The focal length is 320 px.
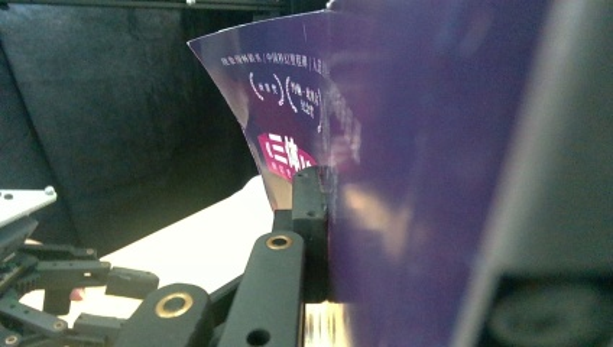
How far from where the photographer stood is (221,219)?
597mm

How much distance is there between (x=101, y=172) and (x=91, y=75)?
1.084 ft

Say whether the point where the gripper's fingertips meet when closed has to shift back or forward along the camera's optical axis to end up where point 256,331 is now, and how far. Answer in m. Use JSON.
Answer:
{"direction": "back", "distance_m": 0.058}

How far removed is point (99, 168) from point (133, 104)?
0.255 m

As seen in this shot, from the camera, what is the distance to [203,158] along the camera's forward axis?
1392 mm

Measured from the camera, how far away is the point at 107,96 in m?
1.061

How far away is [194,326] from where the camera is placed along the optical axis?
0.057 meters

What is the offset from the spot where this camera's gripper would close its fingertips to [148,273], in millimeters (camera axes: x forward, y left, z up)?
(156, 144, -80)

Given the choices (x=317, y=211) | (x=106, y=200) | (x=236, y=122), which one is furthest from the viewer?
(x=236, y=122)

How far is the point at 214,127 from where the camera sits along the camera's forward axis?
1.401m

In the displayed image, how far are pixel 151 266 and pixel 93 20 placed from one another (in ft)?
2.999

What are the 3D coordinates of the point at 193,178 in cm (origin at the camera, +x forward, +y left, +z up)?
(137.9, 49.6, -2.4)

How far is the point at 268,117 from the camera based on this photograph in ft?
0.473

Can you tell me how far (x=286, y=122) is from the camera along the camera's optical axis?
0.447 ft

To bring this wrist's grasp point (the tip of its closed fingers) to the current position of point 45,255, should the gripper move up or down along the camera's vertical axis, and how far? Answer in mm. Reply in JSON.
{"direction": "down", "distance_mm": 60}

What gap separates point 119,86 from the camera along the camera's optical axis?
1077 millimetres

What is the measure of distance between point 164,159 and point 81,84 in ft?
1.227

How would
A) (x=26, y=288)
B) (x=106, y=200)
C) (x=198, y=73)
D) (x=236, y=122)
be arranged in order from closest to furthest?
(x=26, y=288), (x=106, y=200), (x=198, y=73), (x=236, y=122)

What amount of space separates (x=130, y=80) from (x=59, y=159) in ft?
1.145

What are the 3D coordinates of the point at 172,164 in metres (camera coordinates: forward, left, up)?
(1.286, 0.546, 0.037)

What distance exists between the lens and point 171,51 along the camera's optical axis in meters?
1.170

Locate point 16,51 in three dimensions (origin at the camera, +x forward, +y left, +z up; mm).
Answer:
(896, 829, 349)

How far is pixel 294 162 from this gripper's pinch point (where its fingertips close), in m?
0.042

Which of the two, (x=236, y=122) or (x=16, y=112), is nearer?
(x=16, y=112)

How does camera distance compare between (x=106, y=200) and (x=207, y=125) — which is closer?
(x=106, y=200)

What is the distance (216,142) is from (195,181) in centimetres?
19.7

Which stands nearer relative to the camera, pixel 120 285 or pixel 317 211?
pixel 317 211
